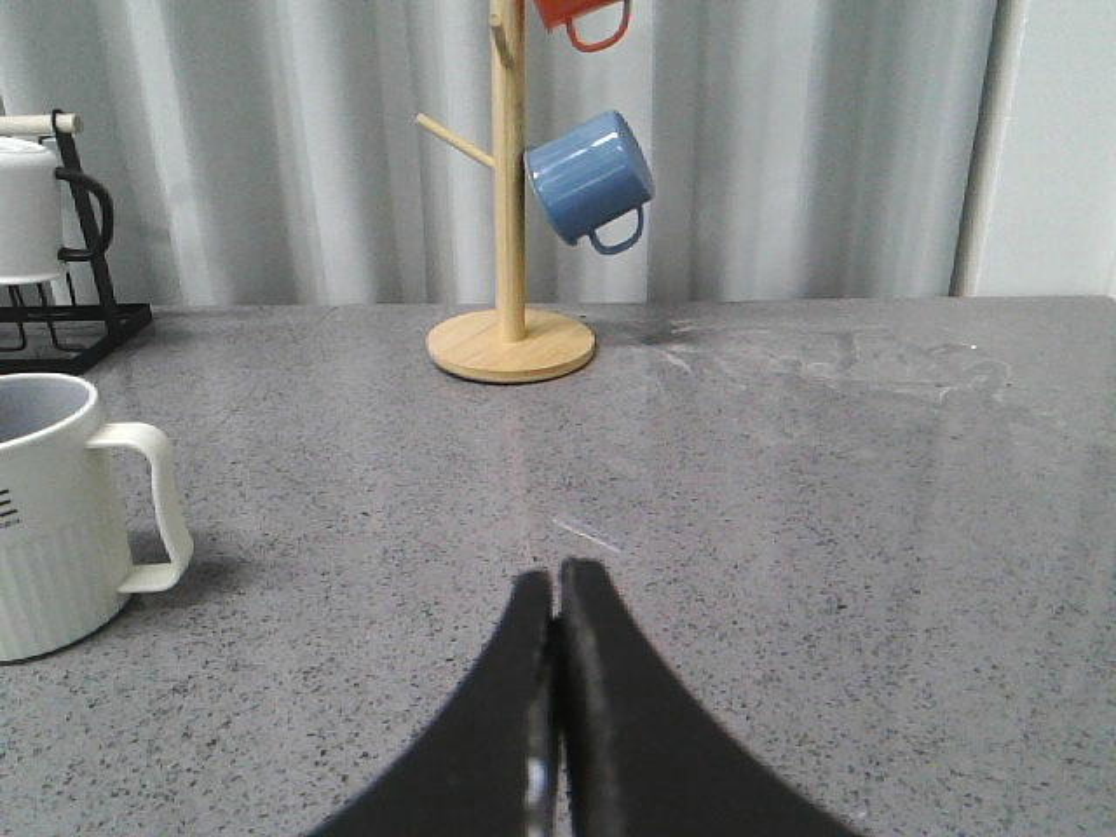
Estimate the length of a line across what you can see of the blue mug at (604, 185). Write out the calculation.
Physical size ≈ 7.2 cm
Edge pixels: (548, 215), (645, 165)
Size in the image = √((645 − 548)² + (215 − 165)²) = 109 px
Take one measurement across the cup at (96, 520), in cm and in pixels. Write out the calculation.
Physical size ≈ 9.9 cm
Edge pixels: (96, 391), (96, 628)
Size in the image = 628 − 391 = 237 px
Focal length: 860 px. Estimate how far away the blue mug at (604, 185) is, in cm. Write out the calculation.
Distance from the camera = focal length × physical size ÷ size in the image = 860 × 7.2 ÷ 109 = 56.8 cm
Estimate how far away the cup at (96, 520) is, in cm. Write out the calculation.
Distance from the camera = focal length × physical size ÷ size in the image = 860 × 9.9 ÷ 237 = 35.9 cm
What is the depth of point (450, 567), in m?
0.40
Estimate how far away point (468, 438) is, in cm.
52.0
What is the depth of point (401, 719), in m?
0.31
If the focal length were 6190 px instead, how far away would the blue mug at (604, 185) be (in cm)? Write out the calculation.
Distance from the camera = focal length × physical size ÷ size in the image = 6190 × 7.2 ÷ 109 = 408.9 cm
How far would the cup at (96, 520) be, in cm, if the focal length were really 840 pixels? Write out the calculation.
Distance from the camera = focal length × physical size ÷ size in the image = 840 × 9.9 ÷ 237 = 35.1 cm
